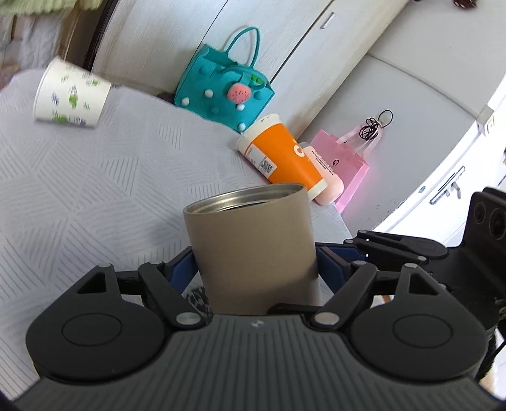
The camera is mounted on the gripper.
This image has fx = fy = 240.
Give the 3D coordinates of the pink bottle relative to the camera origin, in inches, with the axis convention x forward, y right, z up. (15.3, 5.3, 0.4)
